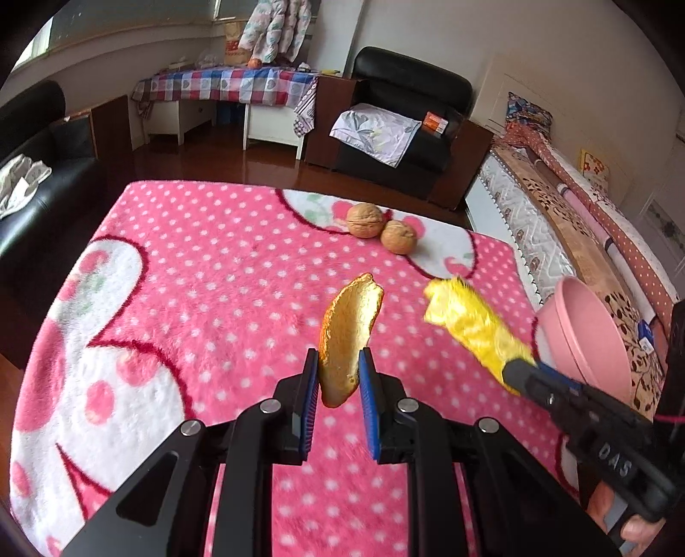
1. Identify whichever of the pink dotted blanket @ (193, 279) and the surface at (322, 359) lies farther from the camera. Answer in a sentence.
Of the pink dotted blanket @ (193, 279) and the surface at (322, 359), the one farther from the camera is the pink dotted blanket @ (193, 279).
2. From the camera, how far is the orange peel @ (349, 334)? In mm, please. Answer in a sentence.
The z-distance from the camera to the orange peel @ (349, 334) is 131 mm.
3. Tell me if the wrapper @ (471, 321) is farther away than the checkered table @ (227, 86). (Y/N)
N.
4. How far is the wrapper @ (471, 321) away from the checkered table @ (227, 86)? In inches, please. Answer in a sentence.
The distance of the wrapper @ (471, 321) from the checkered table @ (227, 86) is about 63.9 in.
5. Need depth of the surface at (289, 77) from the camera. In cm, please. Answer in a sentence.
The z-distance from the camera to the surface at (289, 77) is 100.9 cm.
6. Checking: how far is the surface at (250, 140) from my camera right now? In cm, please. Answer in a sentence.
Seen from the camera, the surface at (250, 140) lies at a depth of 142.1 cm.
